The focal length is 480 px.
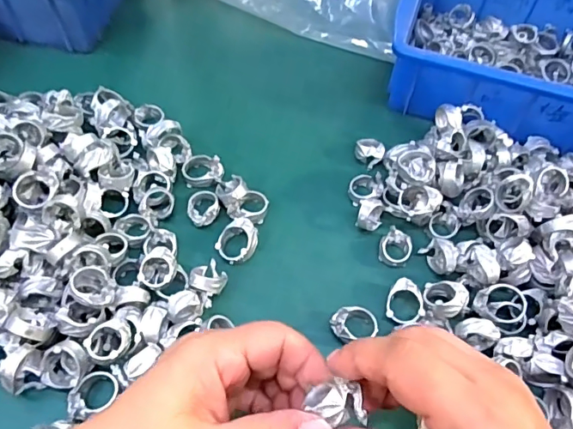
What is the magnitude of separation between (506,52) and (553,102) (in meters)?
0.099

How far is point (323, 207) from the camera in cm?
37.5

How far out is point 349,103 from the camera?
0.444 metres

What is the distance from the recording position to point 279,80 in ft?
1.519

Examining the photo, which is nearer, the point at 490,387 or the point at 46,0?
the point at 490,387

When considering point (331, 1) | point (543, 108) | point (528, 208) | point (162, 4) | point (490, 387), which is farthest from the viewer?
point (162, 4)

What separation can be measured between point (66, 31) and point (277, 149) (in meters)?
0.222

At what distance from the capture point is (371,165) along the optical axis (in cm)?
39.3

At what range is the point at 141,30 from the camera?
1.622 ft

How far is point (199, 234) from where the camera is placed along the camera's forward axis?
1.183 ft

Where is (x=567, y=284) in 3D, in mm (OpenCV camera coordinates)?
(180, 45, 301)

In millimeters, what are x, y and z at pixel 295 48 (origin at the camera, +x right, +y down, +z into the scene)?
(9, -167, 484)

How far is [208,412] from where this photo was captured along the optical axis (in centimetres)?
20.6

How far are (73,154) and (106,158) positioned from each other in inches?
0.90

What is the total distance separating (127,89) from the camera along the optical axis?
440mm

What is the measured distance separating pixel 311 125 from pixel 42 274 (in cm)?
24.1

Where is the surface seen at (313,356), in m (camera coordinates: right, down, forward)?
(0.013, 0.067, 0.228)

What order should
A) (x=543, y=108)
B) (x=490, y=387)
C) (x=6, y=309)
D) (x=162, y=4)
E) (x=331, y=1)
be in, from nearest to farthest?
(x=490, y=387) < (x=6, y=309) < (x=543, y=108) < (x=331, y=1) < (x=162, y=4)

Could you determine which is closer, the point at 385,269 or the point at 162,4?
the point at 385,269

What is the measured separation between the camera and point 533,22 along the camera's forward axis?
48.0cm

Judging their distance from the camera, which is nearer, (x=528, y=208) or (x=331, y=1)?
(x=528, y=208)

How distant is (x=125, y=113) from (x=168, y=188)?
85 millimetres

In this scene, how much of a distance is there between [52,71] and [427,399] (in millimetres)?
430
